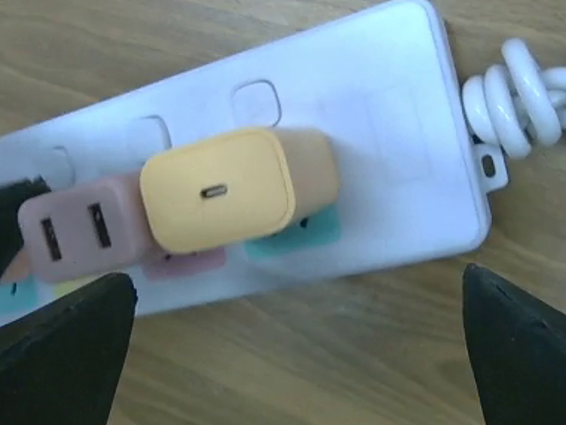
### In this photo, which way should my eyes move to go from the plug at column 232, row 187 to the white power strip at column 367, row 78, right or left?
Right.

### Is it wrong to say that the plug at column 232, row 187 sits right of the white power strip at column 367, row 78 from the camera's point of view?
Yes.

